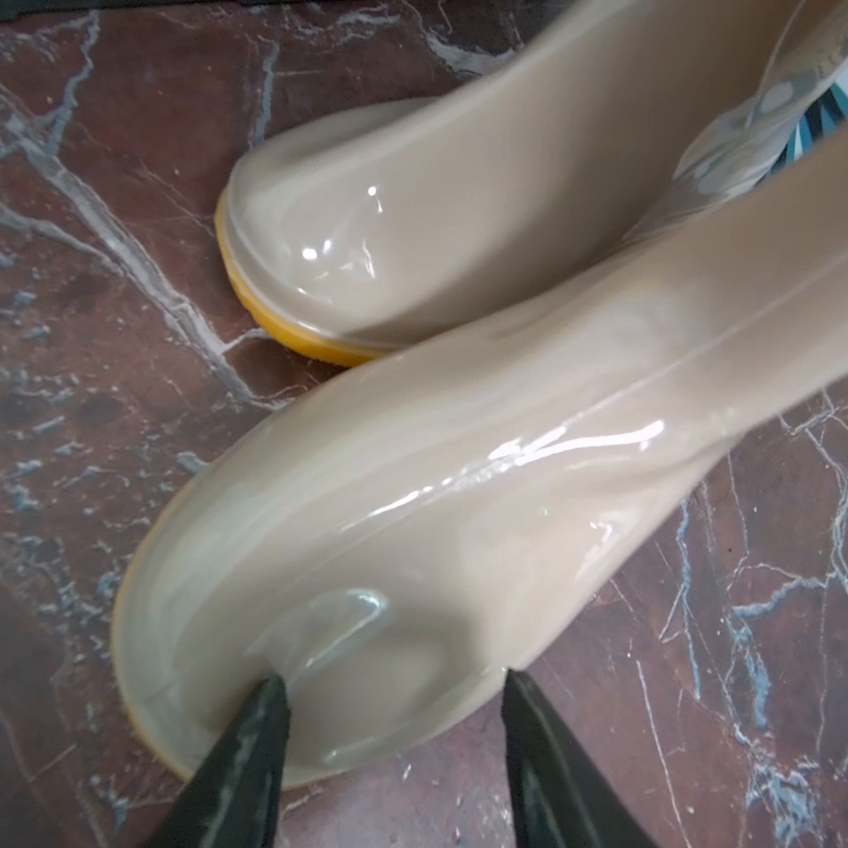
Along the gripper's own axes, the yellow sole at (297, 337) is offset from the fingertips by 26 millimeters left, 48 millimeters up and 66 millimeters forward.
